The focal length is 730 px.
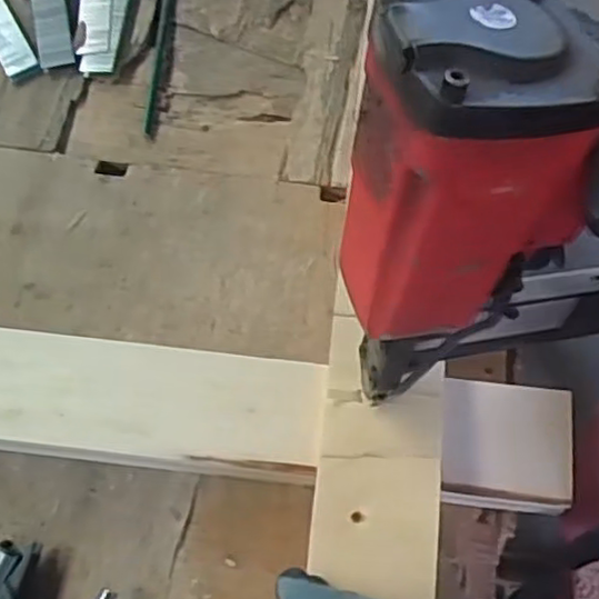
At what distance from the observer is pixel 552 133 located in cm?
24.2

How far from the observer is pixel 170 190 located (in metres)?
0.567

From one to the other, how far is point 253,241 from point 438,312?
24.7 centimetres

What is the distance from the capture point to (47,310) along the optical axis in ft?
1.755

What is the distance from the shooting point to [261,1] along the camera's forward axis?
0.630 metres

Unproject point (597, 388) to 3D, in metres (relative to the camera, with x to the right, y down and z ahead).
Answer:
(0.263, 0.078, 0.640)

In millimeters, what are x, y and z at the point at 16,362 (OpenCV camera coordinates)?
(-180, 40, 473)

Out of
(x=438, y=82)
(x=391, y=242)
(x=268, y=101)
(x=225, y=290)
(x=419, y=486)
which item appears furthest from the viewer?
(x=268, y=101)

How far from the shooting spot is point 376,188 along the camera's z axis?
0.284m

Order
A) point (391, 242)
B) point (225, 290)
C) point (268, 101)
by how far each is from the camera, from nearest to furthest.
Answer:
point (391, 242) → point (225, 290) → point (268, 101)

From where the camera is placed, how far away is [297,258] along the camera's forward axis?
54.2cm

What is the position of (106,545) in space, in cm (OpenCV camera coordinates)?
(-12.4, 15.8, 48.0)

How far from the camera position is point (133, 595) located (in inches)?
18.37

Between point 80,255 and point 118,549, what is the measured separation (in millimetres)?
212

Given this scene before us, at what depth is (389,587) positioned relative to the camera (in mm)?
401

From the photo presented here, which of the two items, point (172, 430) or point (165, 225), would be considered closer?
point (172, 430)

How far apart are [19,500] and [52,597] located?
66 mm

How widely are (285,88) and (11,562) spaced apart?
400 mm

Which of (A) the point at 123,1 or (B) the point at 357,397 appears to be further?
(A) the point at 123,1

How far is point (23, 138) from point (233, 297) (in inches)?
8.64

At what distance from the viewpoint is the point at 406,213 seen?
273mm

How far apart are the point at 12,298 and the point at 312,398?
0.777 ft
